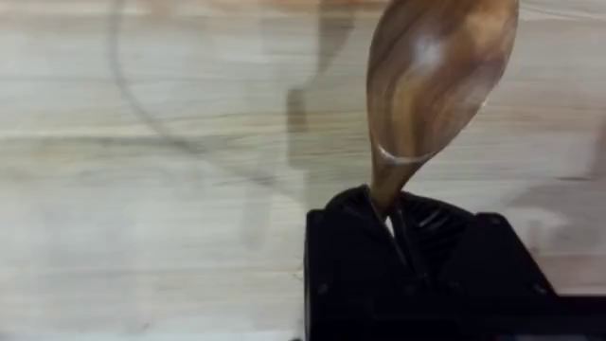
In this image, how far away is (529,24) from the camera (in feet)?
0.886

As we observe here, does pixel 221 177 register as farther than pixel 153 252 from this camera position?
No

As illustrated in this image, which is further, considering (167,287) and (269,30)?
(167,287)

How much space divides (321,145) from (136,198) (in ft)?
0.575

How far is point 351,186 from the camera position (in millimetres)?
320

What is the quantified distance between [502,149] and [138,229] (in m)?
0.345

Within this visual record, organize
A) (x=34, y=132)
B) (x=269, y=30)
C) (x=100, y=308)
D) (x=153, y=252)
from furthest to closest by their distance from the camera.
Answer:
(x=100, y=308) → (x=153, y=252) → (x=34, y=132) → (x=269, y=30)

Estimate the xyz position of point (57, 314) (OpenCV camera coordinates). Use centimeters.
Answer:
(-25.7, 14.9, 36.4)

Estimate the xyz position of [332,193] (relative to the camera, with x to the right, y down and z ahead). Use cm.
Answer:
(3.0, 1.8, 32.2)

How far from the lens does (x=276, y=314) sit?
0.378 meters

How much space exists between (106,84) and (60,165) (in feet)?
0.285

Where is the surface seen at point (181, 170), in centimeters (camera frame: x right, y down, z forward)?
(-10.6, -0.4, 30.7)

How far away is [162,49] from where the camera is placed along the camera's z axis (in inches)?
10.52

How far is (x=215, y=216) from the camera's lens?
12.84 inches

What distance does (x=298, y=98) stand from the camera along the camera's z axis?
286 mm

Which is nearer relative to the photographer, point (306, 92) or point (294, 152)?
point (306, 92)

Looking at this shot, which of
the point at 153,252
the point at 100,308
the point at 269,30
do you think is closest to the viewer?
the point at 269,30

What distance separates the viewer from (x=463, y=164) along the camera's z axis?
316 mm

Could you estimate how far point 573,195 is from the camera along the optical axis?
0.333m

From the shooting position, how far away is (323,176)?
31.5cm

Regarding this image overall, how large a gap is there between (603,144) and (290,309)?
34.1 cm

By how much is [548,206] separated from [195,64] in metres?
0.352

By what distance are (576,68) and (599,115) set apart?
5.2 cm
